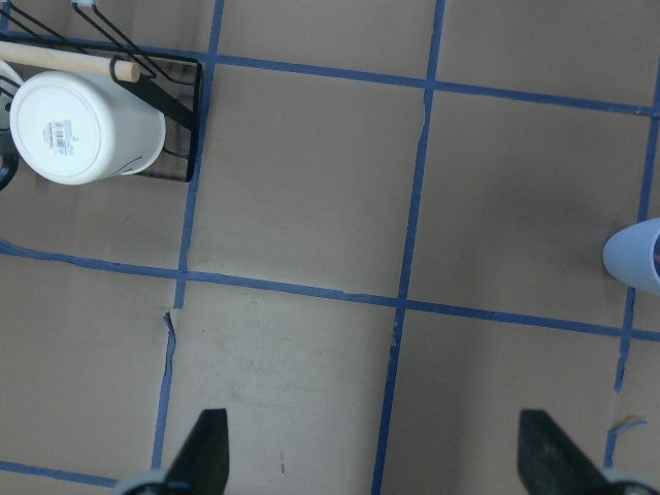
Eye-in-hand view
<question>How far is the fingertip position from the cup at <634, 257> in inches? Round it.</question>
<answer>about 15in</answer>
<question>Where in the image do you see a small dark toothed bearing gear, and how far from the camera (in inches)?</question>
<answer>I don't see a small dark toothed bearing gear.</answer>
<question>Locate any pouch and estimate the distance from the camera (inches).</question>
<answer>I can't find the pouch in this picture.</answer>
